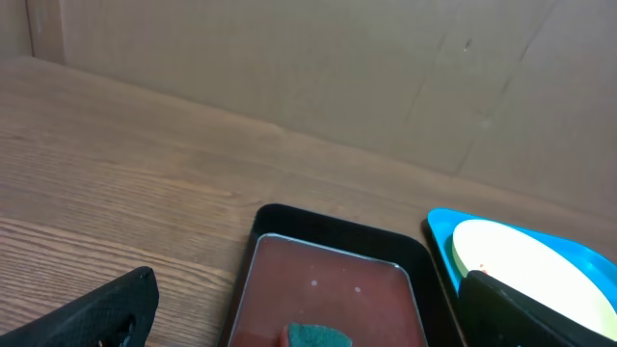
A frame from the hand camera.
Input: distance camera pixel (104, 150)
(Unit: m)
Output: 0.394 m
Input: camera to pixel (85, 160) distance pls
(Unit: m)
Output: 0.370 m
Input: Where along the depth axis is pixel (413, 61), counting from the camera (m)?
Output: 0.540 m
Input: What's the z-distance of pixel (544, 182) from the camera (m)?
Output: 0.635 m
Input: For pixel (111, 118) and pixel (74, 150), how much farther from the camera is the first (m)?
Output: 0.085 m
